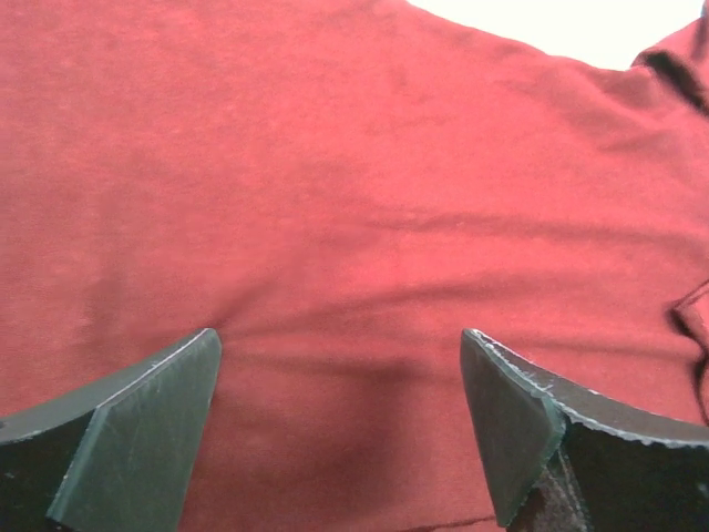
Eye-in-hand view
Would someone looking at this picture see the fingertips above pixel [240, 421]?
yes
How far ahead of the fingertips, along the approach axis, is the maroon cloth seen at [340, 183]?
69 millimetres
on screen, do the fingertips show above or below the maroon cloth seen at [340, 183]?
below
